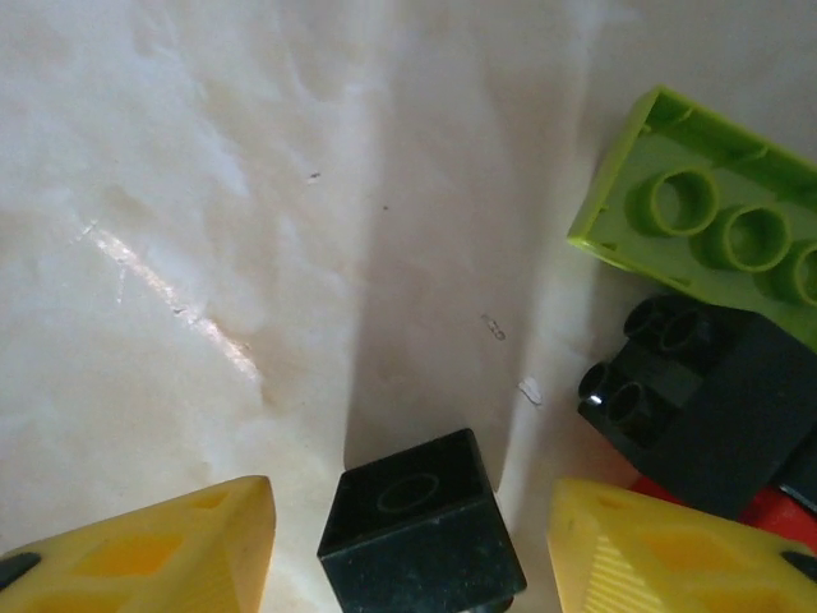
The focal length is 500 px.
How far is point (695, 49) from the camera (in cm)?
10.3
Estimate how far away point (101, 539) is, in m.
0.067
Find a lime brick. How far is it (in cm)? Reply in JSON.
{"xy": [715, 217], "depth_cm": 9.8}
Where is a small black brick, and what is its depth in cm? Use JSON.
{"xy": [420, 542], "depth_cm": 7.9}
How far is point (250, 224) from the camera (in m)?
0.108
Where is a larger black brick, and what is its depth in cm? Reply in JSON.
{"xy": [720, 396], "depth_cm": 8.0}
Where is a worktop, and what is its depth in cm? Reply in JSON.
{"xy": [192, 192], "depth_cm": 10.7}
